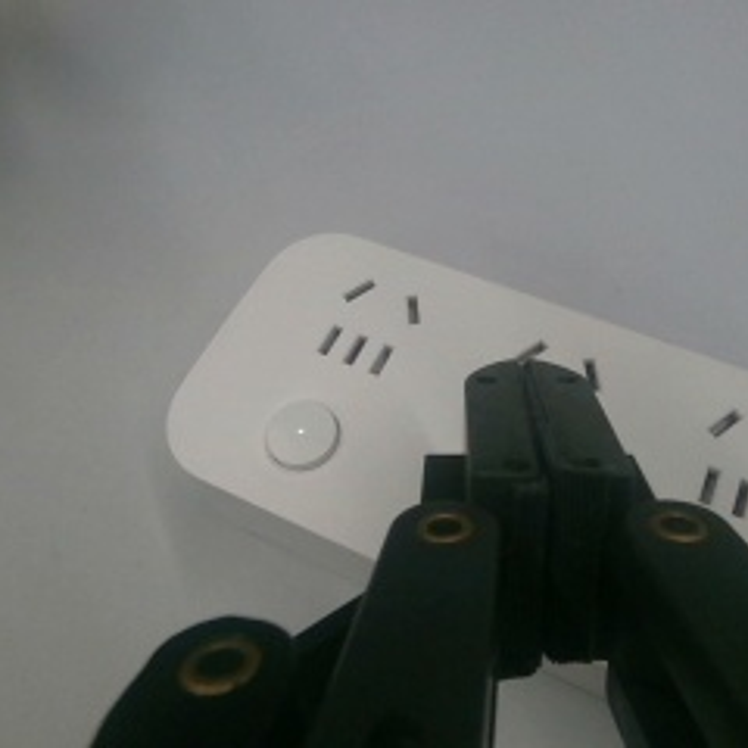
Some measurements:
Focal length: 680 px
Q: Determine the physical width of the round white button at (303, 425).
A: Around 1.5 centimetres.
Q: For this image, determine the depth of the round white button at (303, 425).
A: Around 14.0 centimetres.
